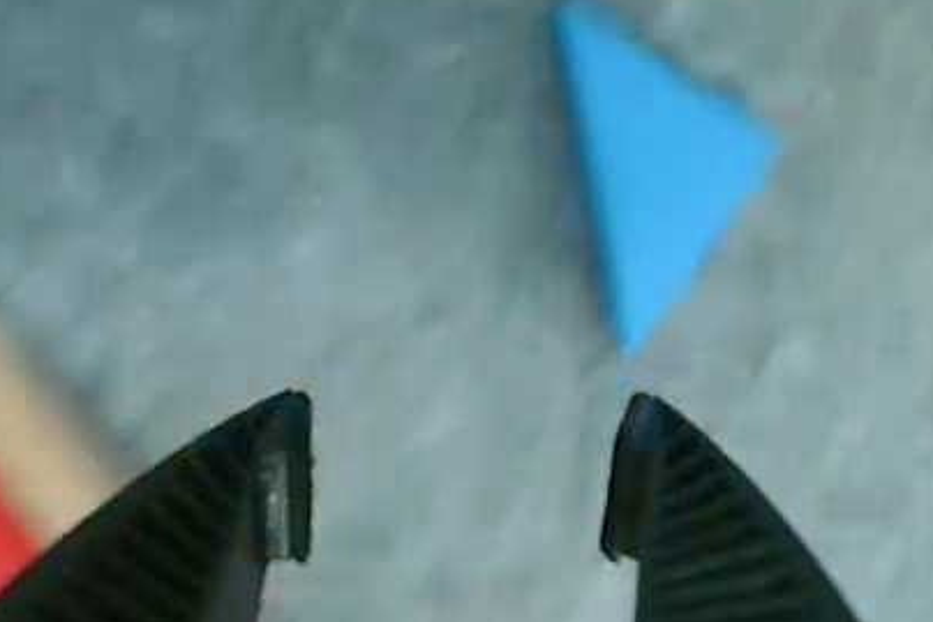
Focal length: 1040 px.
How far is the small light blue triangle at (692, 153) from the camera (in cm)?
13.6
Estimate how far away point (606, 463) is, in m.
0.153
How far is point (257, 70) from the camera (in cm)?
14.1
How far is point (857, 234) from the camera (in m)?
0.148
